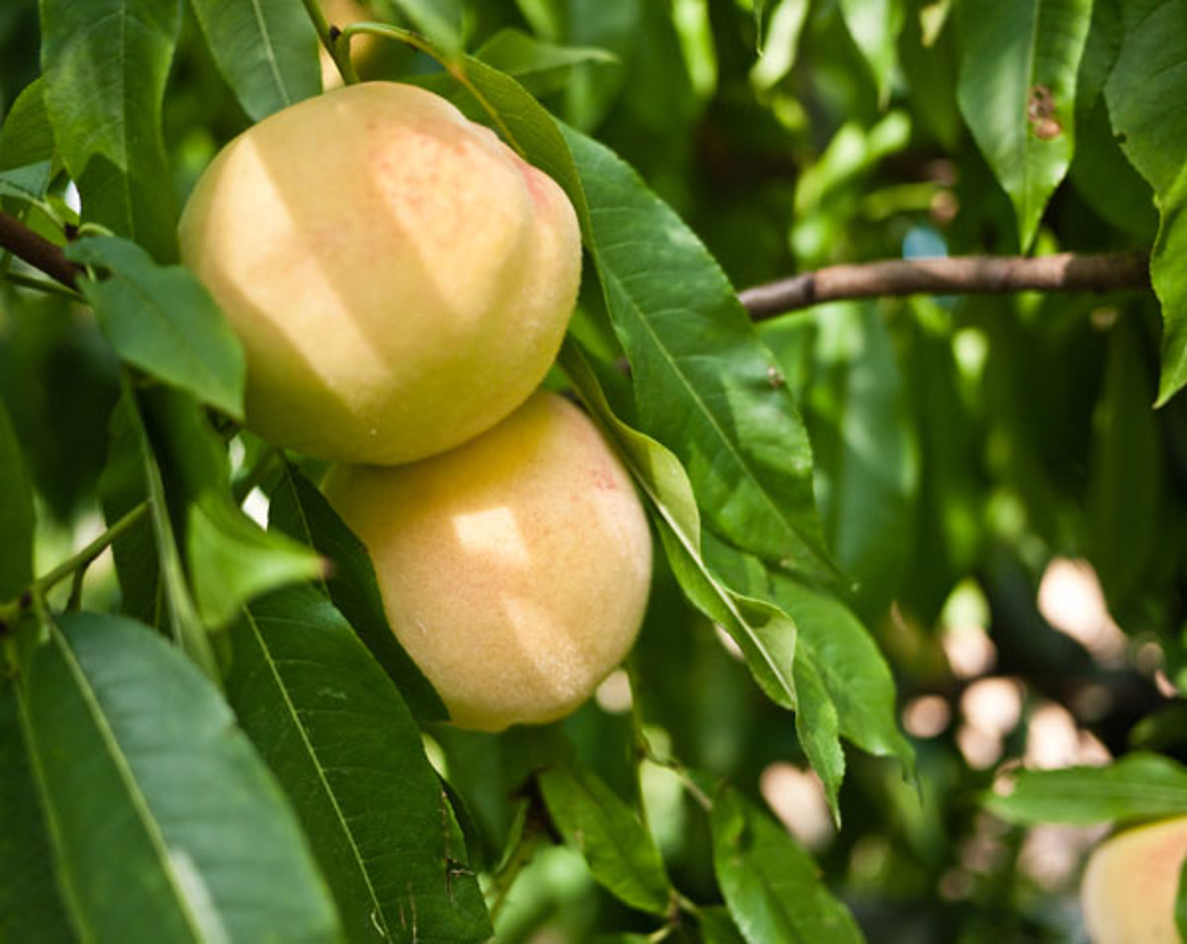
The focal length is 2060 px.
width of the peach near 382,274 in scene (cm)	6.3
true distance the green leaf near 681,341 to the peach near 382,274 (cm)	7.7
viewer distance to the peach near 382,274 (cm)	33.0
